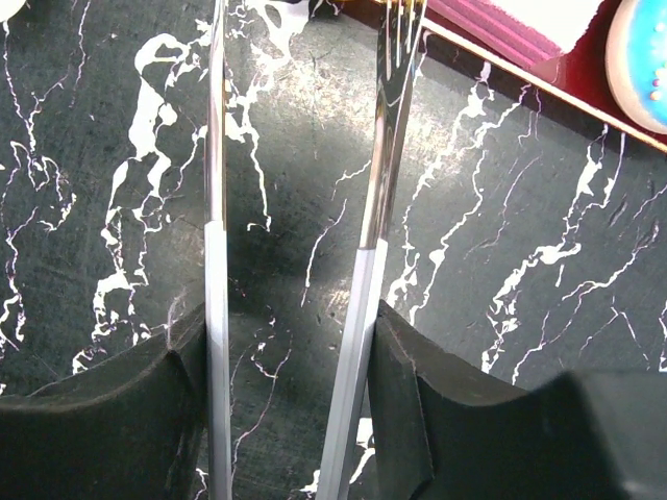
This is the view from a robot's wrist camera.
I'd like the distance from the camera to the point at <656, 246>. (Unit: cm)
I'd estimate 22.7 cm.

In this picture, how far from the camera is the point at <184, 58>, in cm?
That's 18.3 cm.

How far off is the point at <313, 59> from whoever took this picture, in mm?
Approximately 189 mm.

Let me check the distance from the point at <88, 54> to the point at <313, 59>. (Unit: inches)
approx 3.6 in

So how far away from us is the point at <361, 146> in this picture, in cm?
Depth: 20.0 cm.

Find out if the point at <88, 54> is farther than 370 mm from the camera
no

